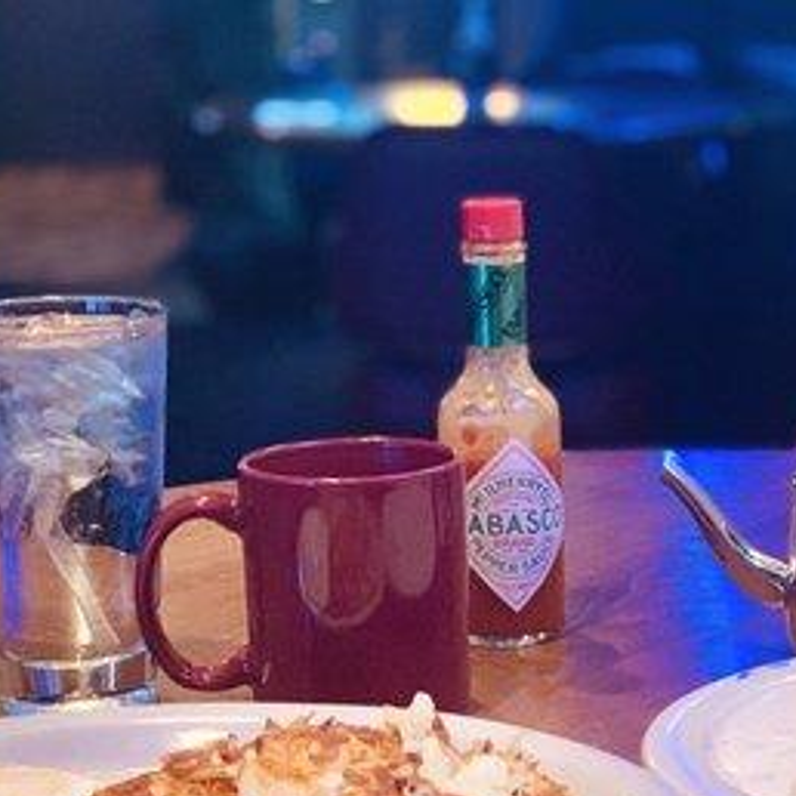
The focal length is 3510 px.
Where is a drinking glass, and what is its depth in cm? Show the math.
Location: (57, 485)
Endpoints: (47, 297), (66, 704)
Span in pixels = √((66 - 47)² + (704 - 297)²) = 407 px
Actual span ≈ 15.2 cm
Depth = focal length × actual span / span in pixels = 3510 × 15.2 / 407 = 131.1 cm
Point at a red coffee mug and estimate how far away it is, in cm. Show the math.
Location: (334, 575)
Endpoints: (140, 606), (464, 553)
Span in pixels = √((464 - 140)² + (606 - 553)²) = 328 px
Actual span ≈ 11.8 cm
Depth = focal length × actual span / span in pixels = 3510 × 11.8 / 328 = 126.3 cm
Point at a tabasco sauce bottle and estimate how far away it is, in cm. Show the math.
Location: (504, 439)
Endpoints: (489, 199), (519, 646)
Span in pixels = √((519 - 489)² + (646 - 199)²) = 448 px
Actual span ≈ 17.7 cm
Depth = focal length × actual span / span in pixels = 3510 × 17.7 / 448 = 138.7 cm
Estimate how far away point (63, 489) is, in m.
1.300
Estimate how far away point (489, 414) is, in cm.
138.1
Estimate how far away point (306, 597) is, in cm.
126.1
